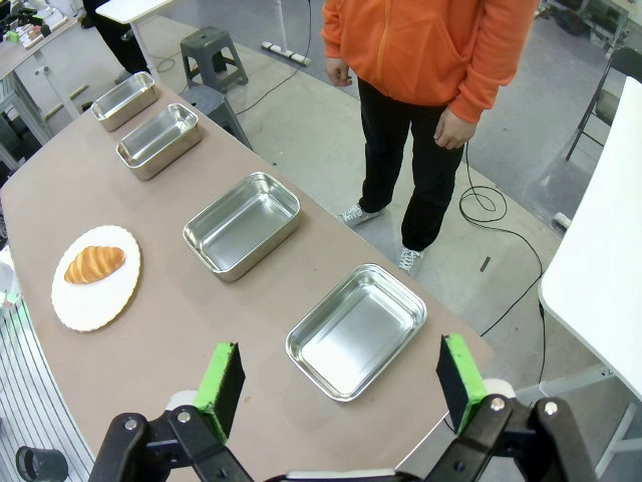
The range offset of the point at 49,220 beyond the point at 320,276 is 4.4 inches.
Of the point at 242,140 and the point at 293,390, the one with the larger depth is the point at 242,140.
The point at 302,72 appears at a camera distance of 92.1 inches.
The photo places the point at 72,463 at a depth of 21.8 inches.
From where the picture was taken, the point at 265,397 is about 19.5 inches away.
Going straight from the point at 293,390 to the point at 320,276 covers 7.3 inches.
